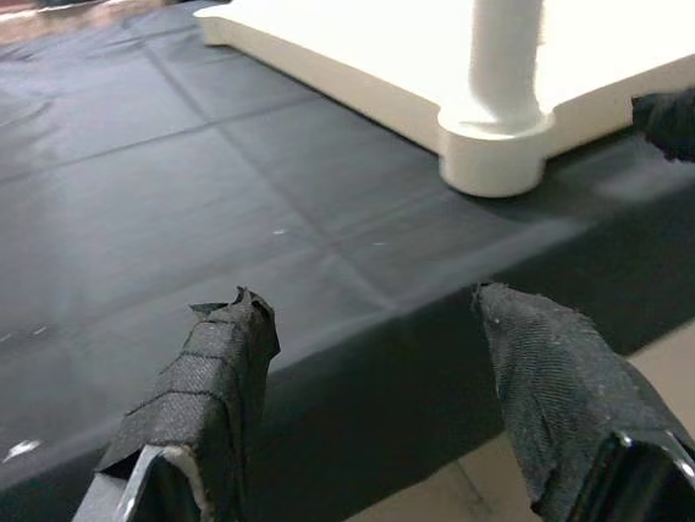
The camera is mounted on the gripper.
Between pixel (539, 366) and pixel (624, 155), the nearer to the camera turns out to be pixel (539, 366).
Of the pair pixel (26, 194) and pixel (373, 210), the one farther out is pixel (26, 194).
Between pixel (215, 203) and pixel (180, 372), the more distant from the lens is pixel (215, 203).
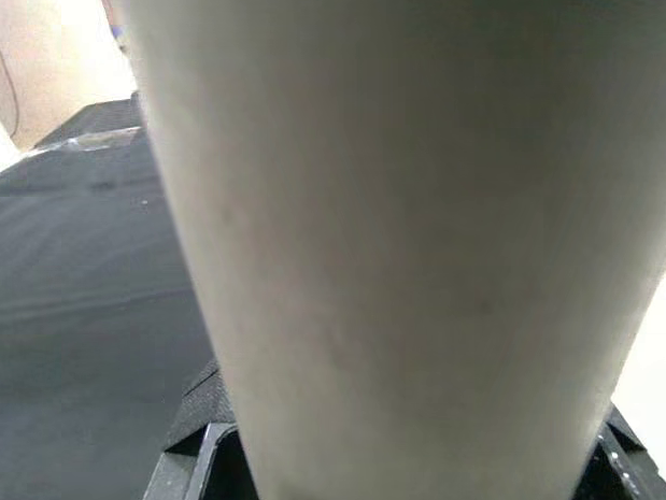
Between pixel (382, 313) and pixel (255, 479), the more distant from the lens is pixel (255, 479).
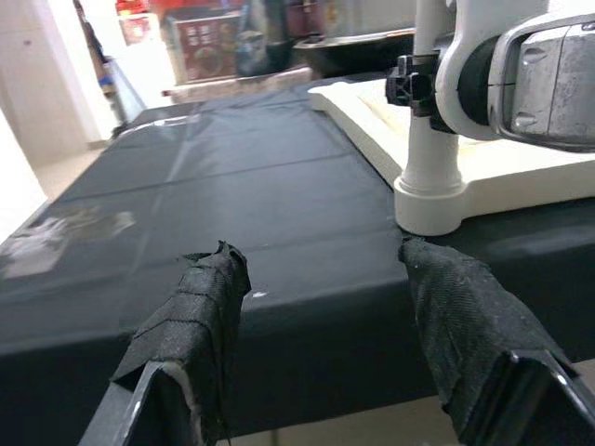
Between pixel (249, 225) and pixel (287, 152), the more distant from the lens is pixel (287, 152).
